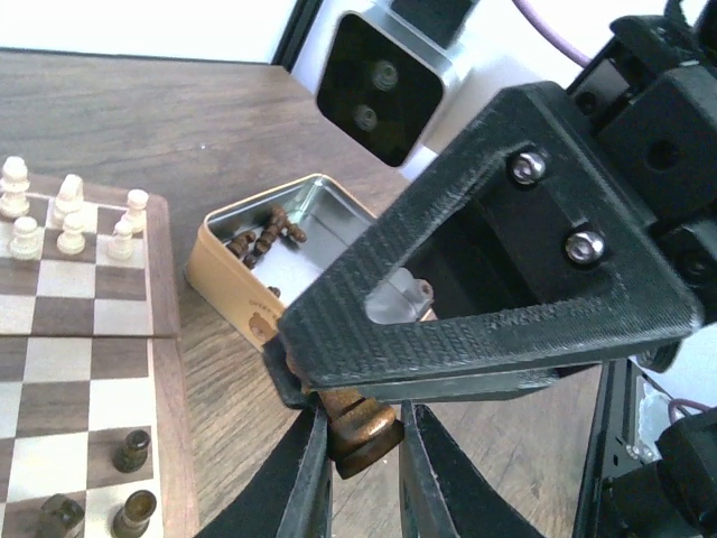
1. Is the spot at (263, 370) farther from the camera than the spot at (664, 89), or is it the other way around?
The spot at (263, 370)
2. Distance of the spot at (224, 94) from the lens?
59.4 centimeters
3. What depth does the camera see the spot at (18, 231) at?
26.1 centimeters
4. i need the depth for the spot at (615, 345)
8.7 centimeters
5. What is the direct line distance between the spot at (664, 89) and the spot at (263, 370)?
30.8 centimeters
